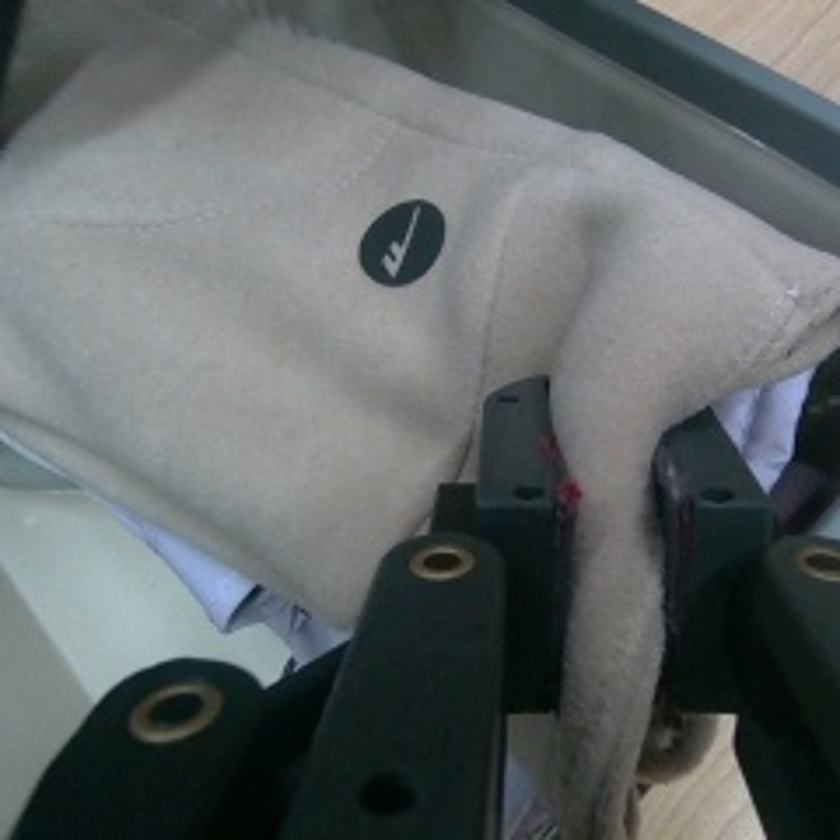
The round black logo at (x=400, y=243): how wide? -> Approximately 1.7 cm.
